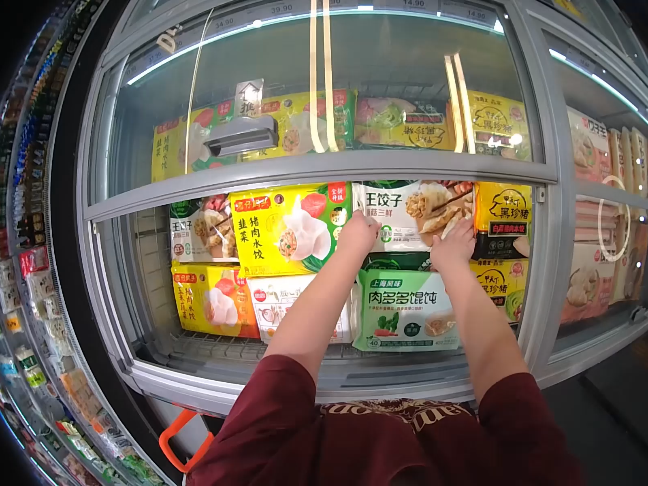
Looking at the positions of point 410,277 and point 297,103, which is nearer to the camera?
point 410,277

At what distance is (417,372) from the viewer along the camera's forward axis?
1.611 ft

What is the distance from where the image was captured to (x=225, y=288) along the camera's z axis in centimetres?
62.3

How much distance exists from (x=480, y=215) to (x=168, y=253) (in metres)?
0.844

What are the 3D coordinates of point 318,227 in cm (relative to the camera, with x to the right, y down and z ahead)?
(-1.1, -3.3, 52.7)

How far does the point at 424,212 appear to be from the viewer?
18.25 inches

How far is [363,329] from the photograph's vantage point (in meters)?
0.494

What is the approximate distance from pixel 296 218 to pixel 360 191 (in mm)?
149

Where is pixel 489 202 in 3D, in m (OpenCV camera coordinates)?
(0.320, -0.084, 0.408)

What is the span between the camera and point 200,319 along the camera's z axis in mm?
637

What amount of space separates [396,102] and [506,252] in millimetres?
453

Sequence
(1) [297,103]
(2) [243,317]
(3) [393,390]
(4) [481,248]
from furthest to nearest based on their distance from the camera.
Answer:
(2) [243,317] > (1) [297,103] > (4) [481,248] > (3) [393,390]

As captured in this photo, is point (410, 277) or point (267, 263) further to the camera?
point (267, 263)

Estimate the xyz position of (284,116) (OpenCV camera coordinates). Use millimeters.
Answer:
(-99, -299, 534)

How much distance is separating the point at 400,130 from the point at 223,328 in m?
0.714

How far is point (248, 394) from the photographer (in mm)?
221

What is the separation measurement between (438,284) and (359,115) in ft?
1.466

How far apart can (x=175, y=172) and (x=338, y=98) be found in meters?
0.433

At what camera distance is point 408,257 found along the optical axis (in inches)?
20.33

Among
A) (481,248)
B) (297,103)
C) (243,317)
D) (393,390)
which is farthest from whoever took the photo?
(243,317)

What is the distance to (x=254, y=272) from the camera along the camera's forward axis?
1.852ft

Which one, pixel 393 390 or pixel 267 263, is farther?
pixel 267 263

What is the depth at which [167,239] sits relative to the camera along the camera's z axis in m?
0.666
